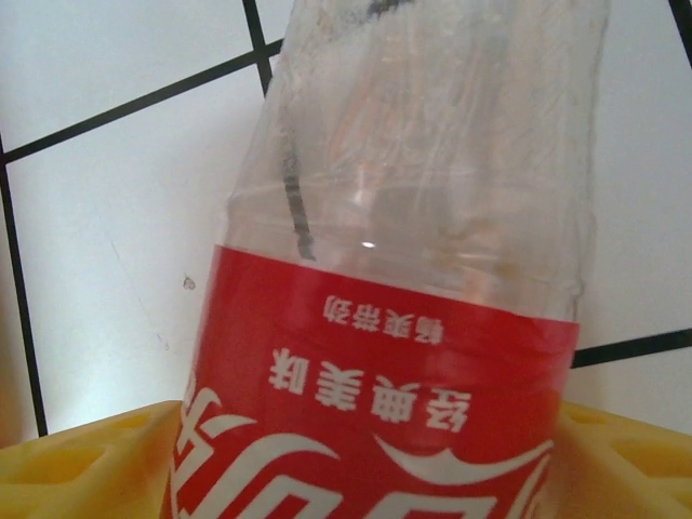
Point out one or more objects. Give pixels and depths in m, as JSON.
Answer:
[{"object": "red-label bottle", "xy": [389, 324], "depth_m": 0.057}]

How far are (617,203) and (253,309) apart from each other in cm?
8.6

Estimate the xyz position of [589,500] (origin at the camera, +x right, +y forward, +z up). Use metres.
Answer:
(0.038, 0.065, -0.036)

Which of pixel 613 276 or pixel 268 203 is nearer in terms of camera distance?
pixel 613 276

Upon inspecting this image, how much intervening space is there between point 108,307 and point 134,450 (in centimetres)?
7.4

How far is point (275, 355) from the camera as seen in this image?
0.196ft

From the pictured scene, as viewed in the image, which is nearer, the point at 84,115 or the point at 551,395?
the point at 551,395

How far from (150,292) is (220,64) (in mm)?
70

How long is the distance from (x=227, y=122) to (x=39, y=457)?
0.301 feet

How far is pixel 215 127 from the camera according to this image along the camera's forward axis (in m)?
0.12

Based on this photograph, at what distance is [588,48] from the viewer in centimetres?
10.0

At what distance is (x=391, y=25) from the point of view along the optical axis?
116 mm

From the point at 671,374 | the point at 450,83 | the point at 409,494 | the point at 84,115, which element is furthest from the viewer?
the point at 84,115

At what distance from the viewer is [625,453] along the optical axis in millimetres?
69

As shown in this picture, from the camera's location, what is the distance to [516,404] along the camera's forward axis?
2.38 inches

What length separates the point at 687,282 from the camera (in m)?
0.09

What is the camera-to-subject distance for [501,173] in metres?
0.11

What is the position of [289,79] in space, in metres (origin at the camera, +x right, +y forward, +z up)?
(-0.016, 0.120, 0.052)
